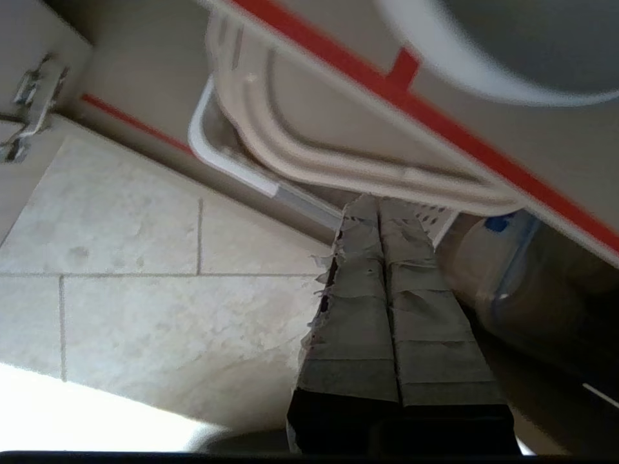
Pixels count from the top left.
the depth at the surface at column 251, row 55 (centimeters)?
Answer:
~24.2 centimeters.
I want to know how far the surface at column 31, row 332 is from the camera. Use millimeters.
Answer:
~610 millimeters.
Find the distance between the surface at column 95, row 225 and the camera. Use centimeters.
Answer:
~60.3 centimeters.
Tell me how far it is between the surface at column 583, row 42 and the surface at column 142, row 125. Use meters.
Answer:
~0.499 meters.
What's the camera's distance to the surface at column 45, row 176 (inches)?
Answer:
~22.8 inches.
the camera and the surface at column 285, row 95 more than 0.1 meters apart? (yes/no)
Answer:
Yes.
